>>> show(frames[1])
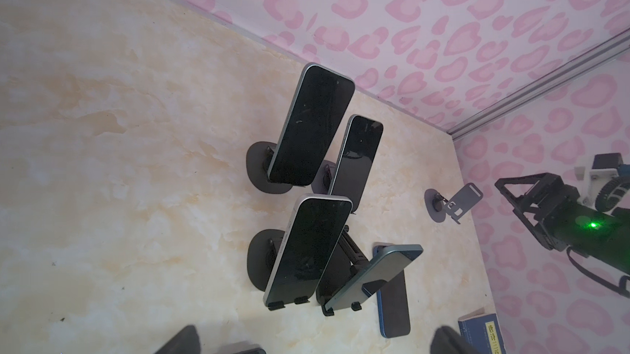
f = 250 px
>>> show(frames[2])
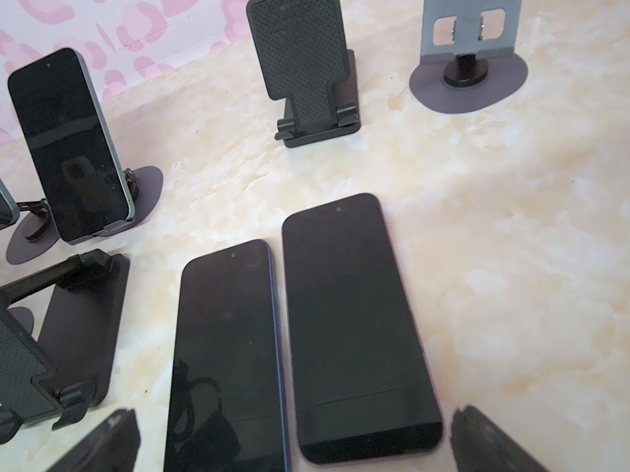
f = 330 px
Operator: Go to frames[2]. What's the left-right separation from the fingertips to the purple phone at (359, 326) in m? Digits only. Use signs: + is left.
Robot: -0.040
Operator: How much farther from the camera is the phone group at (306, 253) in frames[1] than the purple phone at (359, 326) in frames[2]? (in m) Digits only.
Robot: 0.091
